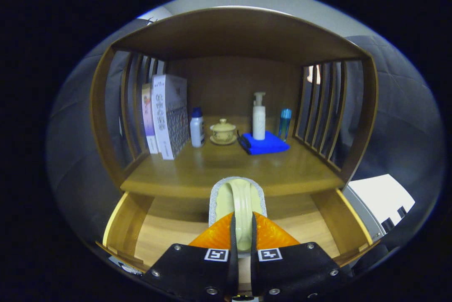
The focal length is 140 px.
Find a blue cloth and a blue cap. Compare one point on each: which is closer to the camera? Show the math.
Blue cloth: at (271, 145), depth ≈ 40.0 cm
Blue cap: at (197, 111), depth ≈ 35.1 cm
Comparison: 35.1 < 40.0
Closer to the camera: blue cap
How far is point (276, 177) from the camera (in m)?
0.29
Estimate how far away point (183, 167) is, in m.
0.30
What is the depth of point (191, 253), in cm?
5.8
